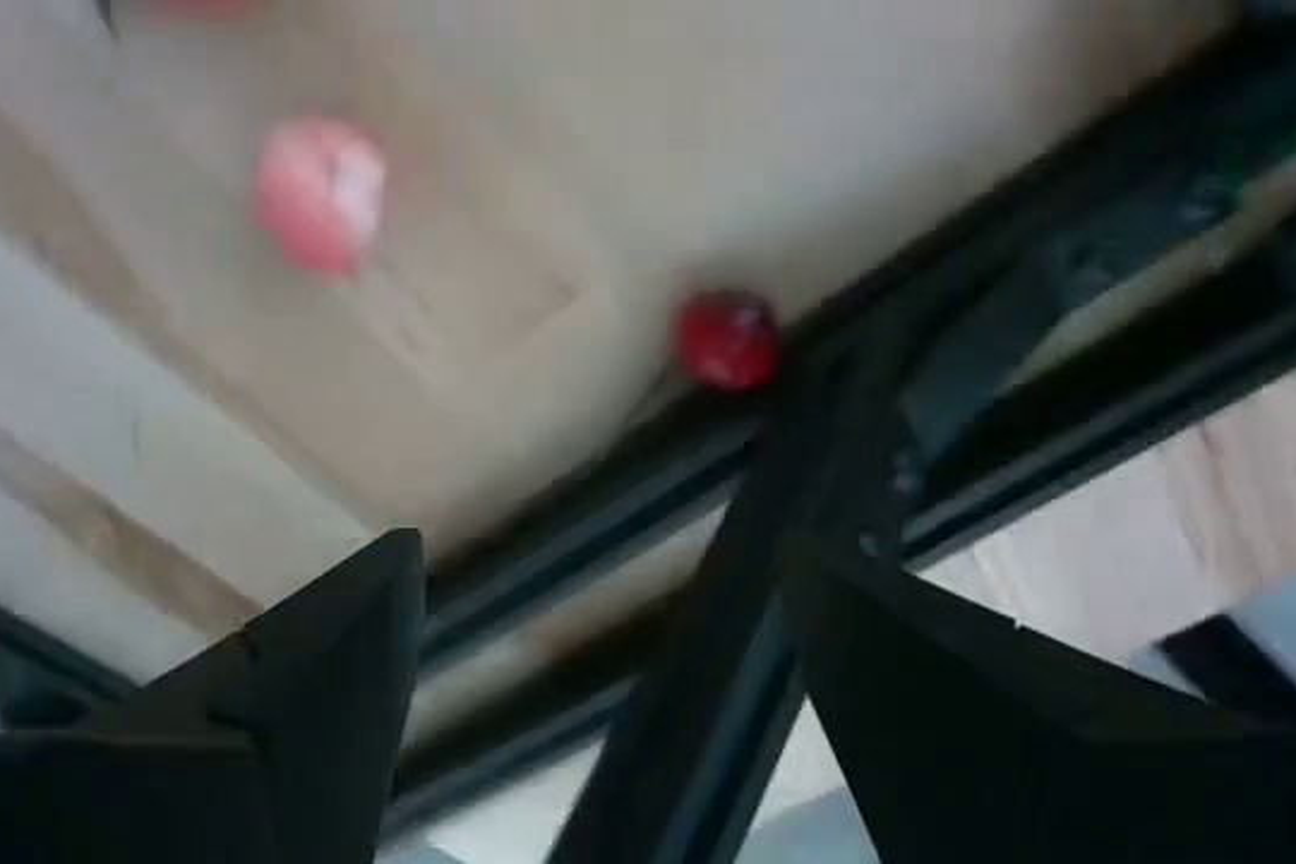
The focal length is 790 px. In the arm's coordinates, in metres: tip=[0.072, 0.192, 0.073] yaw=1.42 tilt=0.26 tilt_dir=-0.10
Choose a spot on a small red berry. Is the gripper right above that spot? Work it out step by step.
Small red berry: at (726, 339)
Where the gripper would land: (592, 296)
Gap right in the image ≈ 0.028 m
Gap up in the image ≈ -0.003 m
Image right, in the arm's axes = (cos(yaw), sin(yaw)) = (cos(1.42), sin(1.42)) = (0.150, 0.989)
Image up, in the arm's axes = (-sin(yaw), cos(yaw)) = (-0.989, 0.150)
Move = gap right × image right + gap up × image up = 0.028 × (0.150, 0.989) + (-0.003) × (-0.989, 0.150) = (0.007, 0.027) m
Goal = tip + move = (0.072, 0.192) + (0.007, 0.027) = (0.079, 0.219) m
Length of the move = √(0.007² + 0.027²) = 0.028 m
Lined up (within 0.02 m)? 0.028 ≥ 0.02, so no
